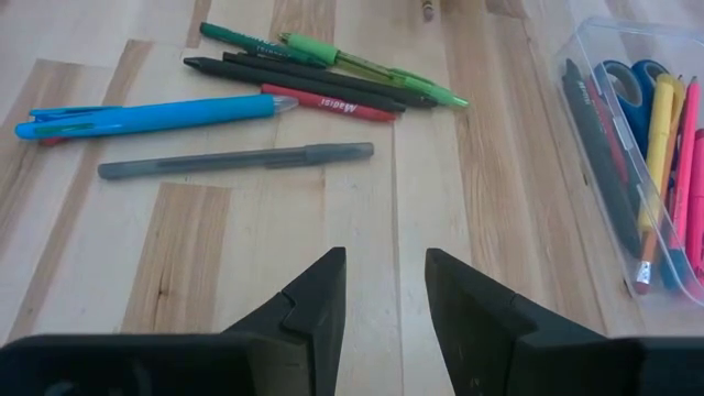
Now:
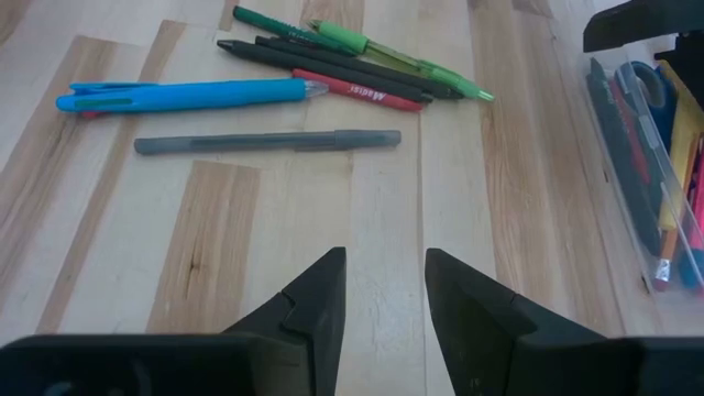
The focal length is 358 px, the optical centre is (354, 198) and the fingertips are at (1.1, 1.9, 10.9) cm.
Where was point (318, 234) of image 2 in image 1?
[291, 252]
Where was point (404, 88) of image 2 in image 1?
[376, 98]
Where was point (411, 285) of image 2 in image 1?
[388, 300]
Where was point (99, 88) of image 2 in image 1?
[61, 113]
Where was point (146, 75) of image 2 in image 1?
[111, 97]
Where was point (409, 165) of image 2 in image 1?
[384, 177]
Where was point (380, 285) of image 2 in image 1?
[355, 303]
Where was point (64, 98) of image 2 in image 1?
[23, 125]
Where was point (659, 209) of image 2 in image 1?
[638, 211]
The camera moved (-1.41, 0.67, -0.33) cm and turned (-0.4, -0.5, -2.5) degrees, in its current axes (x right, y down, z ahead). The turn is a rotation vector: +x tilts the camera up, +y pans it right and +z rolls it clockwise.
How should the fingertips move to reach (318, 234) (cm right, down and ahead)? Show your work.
Same point in image 1: (291, 252)
Lens distortion: small
Without the rotation = (291, 252) rotated by (0.4, 0.5, 2.5) degrees = (292, 247)
Shift in x = 292 - 318 = -26 px
Pixels from centre = 292 - 354 = -62 px
Depth = (focal length * move right - pixels from centre * move ahead) / shift = (358 * (-1.41) - (-62) * (-0.33)) / (-26) = (-504.78 - 20.46) / (-26) = -525.24 / (-26) = 20.2 cm
Right of the camera = (x - centre x) * depth / focal length = (318 - 354) * 20.2 / 358 = -2.0 cm
Down from the camera = (y - centre y) * depth / focal length = (234 - 198) * 20.2 / 358 = 2.0 cm
Offset = (right, down, depth) - fingertips = (-2.0, 2.0, 20.2) - (1.1, 1.9, 10.9) = (-3.1, 0.1, 9.3) cm
Between the fingers? no
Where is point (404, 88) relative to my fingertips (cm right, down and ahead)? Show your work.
Same point in image 1: (376, 98)
Lens distortion: small
Without the rotation = (376, 98) rotated by (0.4, 0.5, 2.5) degrees = (384, 96)
Shift in x = 384 - 404 = -20 px
Pixels from centre = 384 - 354 = 30 px
Depth = (focal length * move right - pixels from centre * move ahead) / shift = (358 * (-1.41) - 30 * (-0.33)) / (-20) = (-504.78 - (-9.9)) / (-20) = -494.88 / (-20) = 24.7 cm
Right of the camera = (x - centre x) * depth / focal length = (404 - 354) * 24.7 / 358 = 3.4 cm
Down from the camera = (y - centre y) * depth / focal length = (88 - 198) * 24.7 / 358 = -7.6 cm
Offset = (right, down, depth) - fingertips = (3.4, -7.6, 24.7) - (1.1, 1.9, 10.9) = (2.3, -9.5, 13.8) cm
Between the fingers? no
